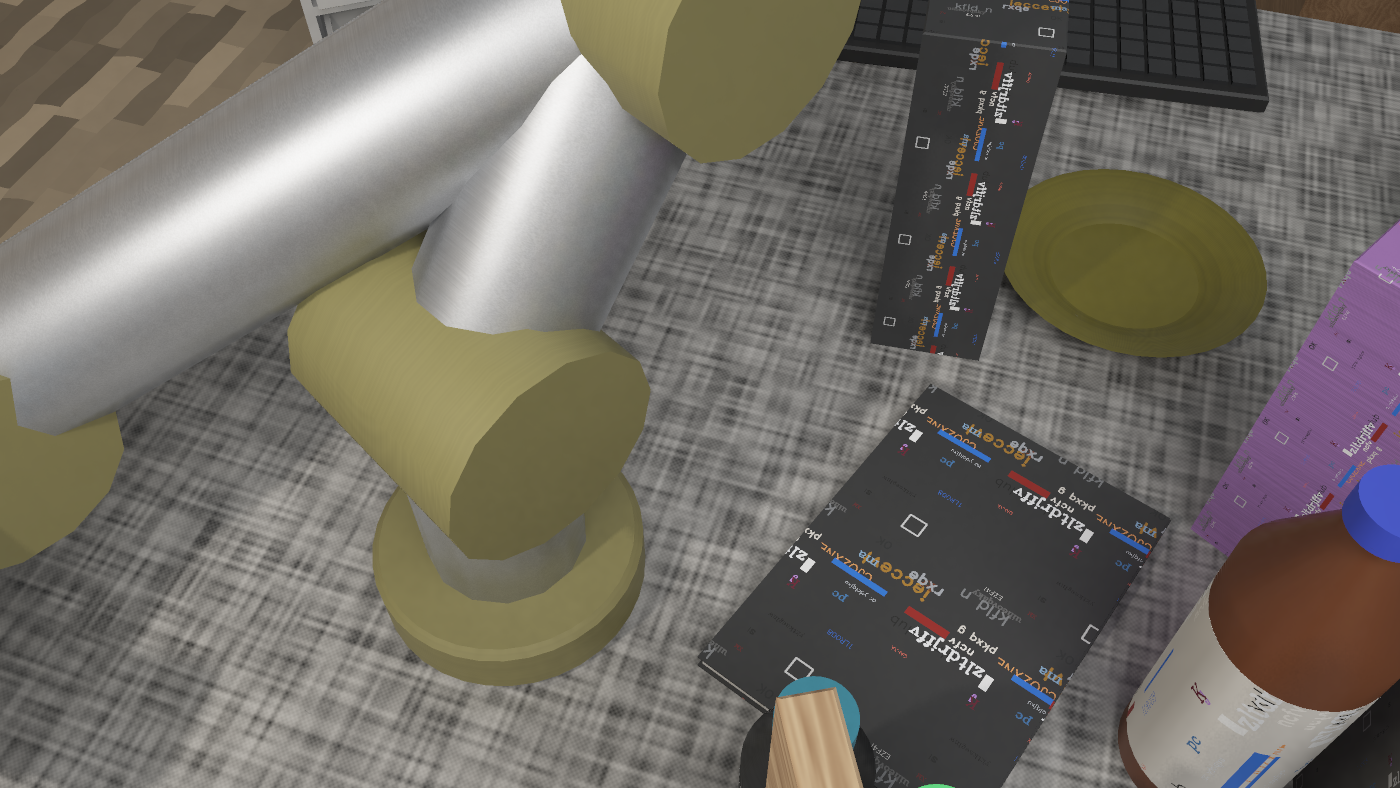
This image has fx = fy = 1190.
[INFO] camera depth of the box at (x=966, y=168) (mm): 590
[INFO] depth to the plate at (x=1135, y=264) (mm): 741
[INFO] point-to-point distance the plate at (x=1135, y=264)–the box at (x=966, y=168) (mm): 207
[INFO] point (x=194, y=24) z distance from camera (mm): 2323
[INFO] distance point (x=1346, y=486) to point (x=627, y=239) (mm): 343
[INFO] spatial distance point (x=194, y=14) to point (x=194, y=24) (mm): 34
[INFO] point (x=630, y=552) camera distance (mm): 579
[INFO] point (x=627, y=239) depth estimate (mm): 444
